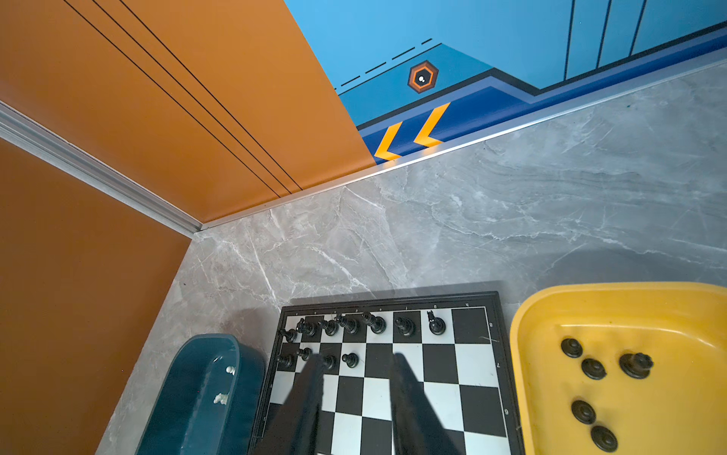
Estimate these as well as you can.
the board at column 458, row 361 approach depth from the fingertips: 0.113 meters
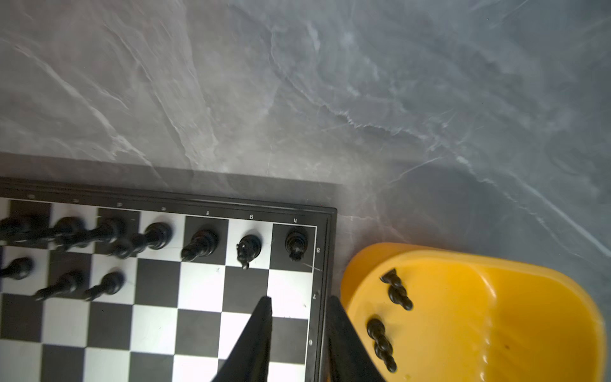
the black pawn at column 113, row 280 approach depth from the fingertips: 0.058 meters
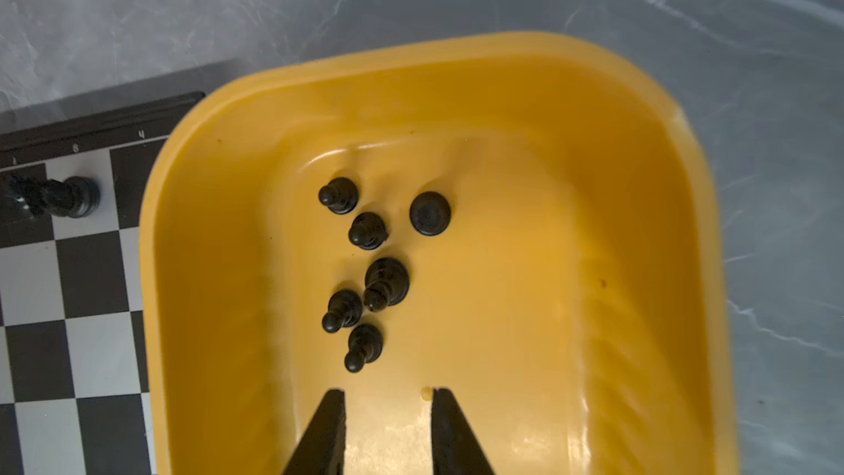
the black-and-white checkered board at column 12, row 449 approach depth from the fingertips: 0.052 meters
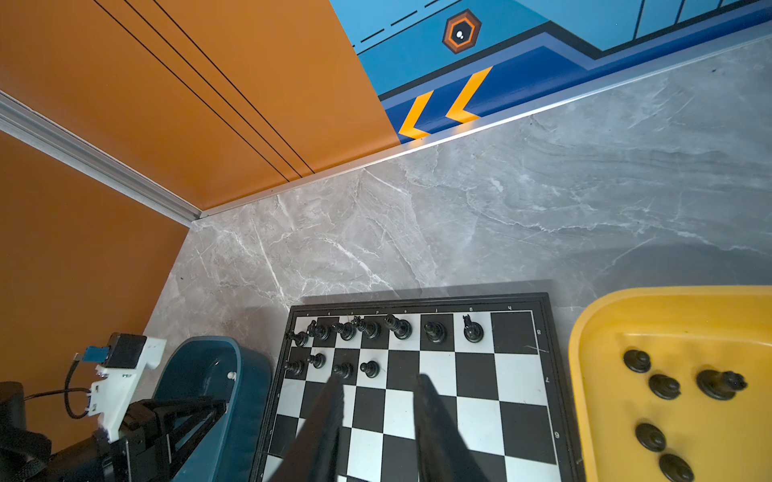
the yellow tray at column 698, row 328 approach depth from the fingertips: 0.084 meters
